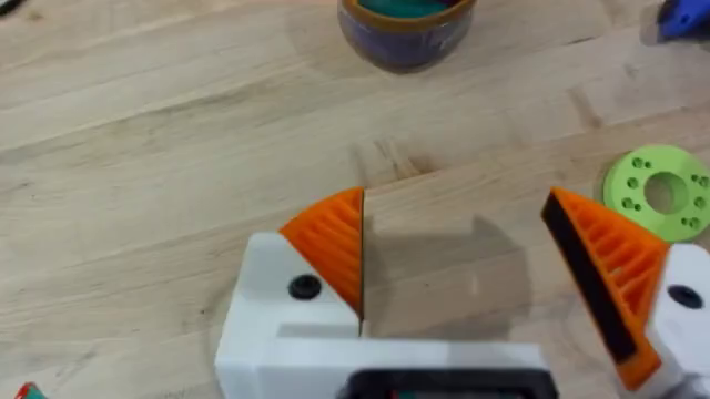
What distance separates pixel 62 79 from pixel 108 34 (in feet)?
0.170

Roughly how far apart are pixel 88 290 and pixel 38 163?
11.4 centimetres

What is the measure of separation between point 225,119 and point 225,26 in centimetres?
7.8

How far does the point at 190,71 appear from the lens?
325mm

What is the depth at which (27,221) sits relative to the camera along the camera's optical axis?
0.308 metres

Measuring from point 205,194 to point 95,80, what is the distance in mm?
138

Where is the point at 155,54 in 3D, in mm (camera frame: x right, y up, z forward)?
(-160, 122, 330)

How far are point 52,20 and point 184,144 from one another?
16.4 cm

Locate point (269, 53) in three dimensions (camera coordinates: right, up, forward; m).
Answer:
(-0.066, 0.119, 0.321)

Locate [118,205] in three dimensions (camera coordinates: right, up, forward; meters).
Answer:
(-0.178, -0.002, 0.307)

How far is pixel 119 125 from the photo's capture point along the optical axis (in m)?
0.321

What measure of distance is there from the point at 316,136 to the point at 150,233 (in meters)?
0.144

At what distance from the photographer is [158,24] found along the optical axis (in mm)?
333

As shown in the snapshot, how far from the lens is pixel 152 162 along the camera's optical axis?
31.4cm

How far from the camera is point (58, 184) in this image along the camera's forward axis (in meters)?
0.314

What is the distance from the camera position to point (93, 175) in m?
0.314

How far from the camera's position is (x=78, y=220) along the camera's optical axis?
30.6 cm

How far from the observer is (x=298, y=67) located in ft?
1.041
